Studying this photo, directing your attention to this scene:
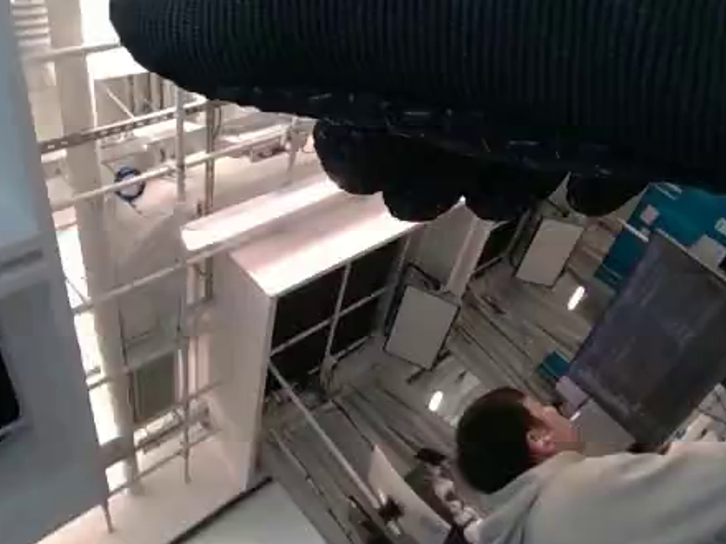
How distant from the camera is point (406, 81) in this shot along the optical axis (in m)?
0.072

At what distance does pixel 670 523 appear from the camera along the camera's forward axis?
858mm

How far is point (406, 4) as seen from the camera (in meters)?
0.068

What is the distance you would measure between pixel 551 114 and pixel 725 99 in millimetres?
16

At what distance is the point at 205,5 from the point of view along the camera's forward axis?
0.267 ft

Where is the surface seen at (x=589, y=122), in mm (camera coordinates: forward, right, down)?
(64, 22, -15)

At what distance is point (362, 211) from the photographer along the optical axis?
269.9 cm

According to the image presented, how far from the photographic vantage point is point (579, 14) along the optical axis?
0.197ft

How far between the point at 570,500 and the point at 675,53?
1000 mm

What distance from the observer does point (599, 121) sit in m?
0.063

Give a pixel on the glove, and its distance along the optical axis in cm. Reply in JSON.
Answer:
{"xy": [588, 38], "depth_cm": 6.0}

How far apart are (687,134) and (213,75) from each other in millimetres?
56

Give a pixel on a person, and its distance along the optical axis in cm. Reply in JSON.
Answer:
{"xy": [588, 531], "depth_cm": 91.7}

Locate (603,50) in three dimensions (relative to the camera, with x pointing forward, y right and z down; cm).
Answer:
(6.0, 2.2, -2.1)

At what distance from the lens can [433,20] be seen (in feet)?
0.219
